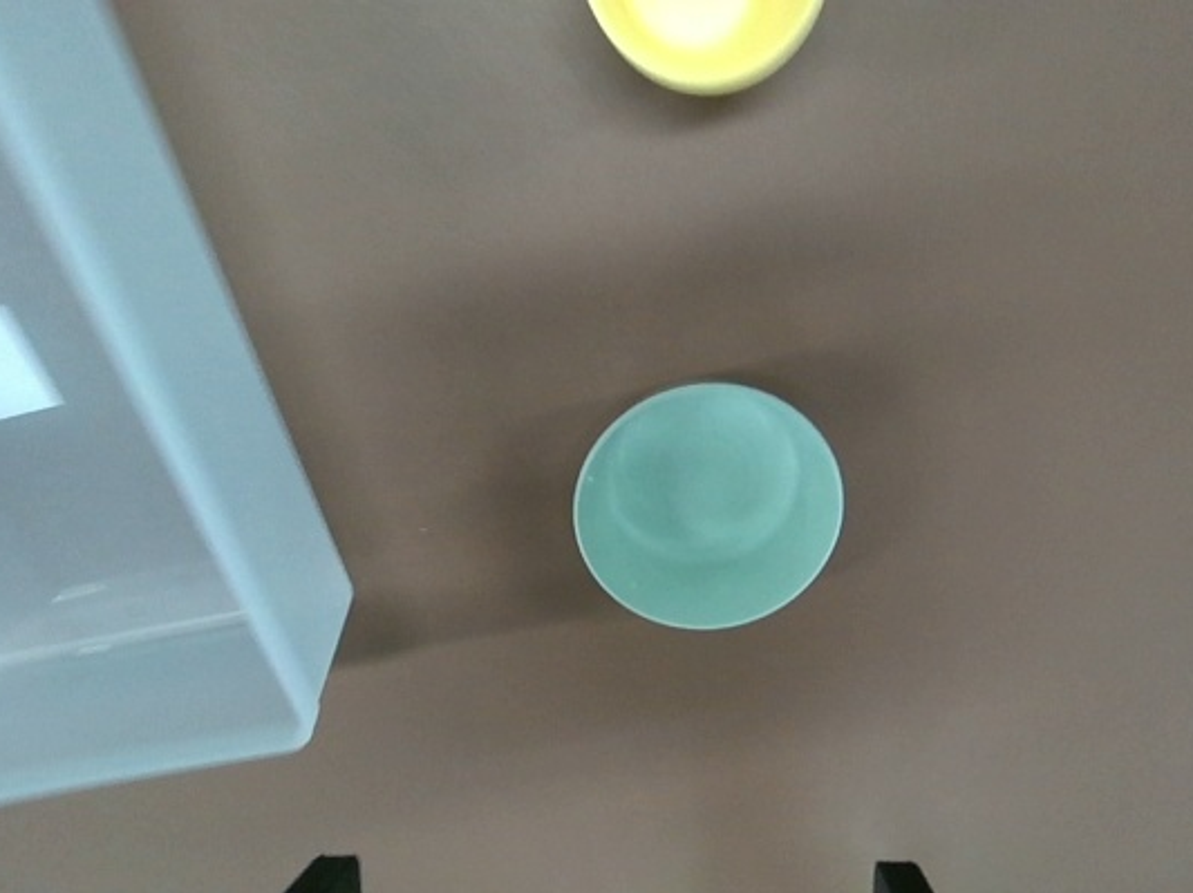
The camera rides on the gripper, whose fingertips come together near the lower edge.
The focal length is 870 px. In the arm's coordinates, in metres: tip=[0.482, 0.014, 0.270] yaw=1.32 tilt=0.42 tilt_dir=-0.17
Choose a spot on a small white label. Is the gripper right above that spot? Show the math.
Small white label: pixel (1, 379)
Where the gripper would land: (629, 394)
Gap right in the image ≈ -0.275 m
Gap up in the image ≈ 0.019 m
Image right, in the arm's axes = (cos(yaw), sin(yaw)) = (cos(1.32), sin(1.32)) = (0.248, 0.969)
Image up, in the arm's axes = (-sin(yaw), cos(yaw)) = (-0.969, 0.248)
Move = gap right × image right + gap up × image up = -0.275 × (0.248, 0.969) + 0.019 × (-0.969, 0.248) = (-0.087, -0.262) m
Goal = tip + move = (0.482, 0.014) + (-0.087, -0.262) = (0.395, -0.248) m
Length of the move = √((-0.087)² + (-0.262)²) = 0.276 m
Lined up (within 0.02 m)? 0.276 ≥ 0.02, so no
